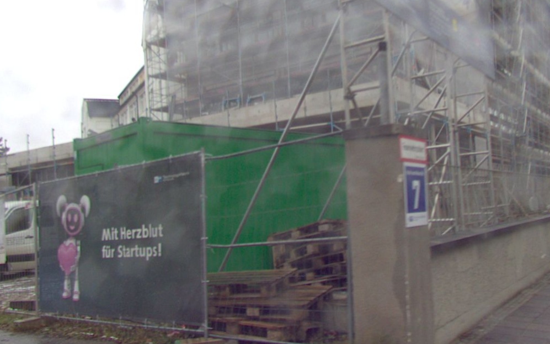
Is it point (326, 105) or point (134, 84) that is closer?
point (326, 105)

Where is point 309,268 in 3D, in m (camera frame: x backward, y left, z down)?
(-7.64, -0.48, 1.31)

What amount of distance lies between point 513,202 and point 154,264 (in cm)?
518

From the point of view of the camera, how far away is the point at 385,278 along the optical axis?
24.0 ft

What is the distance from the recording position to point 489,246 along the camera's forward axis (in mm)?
6258

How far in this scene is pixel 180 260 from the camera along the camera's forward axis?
18.9ft

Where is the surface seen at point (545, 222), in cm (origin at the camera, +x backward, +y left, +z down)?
(-892, -444, 81)

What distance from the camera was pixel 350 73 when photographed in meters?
6.14

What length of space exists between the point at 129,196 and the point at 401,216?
135 inches

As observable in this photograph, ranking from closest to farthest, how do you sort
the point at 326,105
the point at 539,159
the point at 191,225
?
the point at 191,225 < the point at 326,105 < the point at 539,159

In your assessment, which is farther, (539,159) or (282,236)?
(539,159)

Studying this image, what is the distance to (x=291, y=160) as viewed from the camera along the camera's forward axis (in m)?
9.92

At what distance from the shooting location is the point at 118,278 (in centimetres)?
646

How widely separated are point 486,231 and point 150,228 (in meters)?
4.02

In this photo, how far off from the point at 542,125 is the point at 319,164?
46878 millimetres

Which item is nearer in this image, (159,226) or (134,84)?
(159,226)

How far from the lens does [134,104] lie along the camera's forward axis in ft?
242

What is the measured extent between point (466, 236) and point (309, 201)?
443 cm

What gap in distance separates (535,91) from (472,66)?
50.5 meters

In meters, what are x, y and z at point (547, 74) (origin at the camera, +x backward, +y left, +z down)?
(-56.49, -28.10, -9.77)

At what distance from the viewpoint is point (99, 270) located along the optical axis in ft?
22.0

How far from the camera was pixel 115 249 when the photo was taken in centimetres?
656

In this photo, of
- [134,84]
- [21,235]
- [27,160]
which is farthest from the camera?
[134,84]
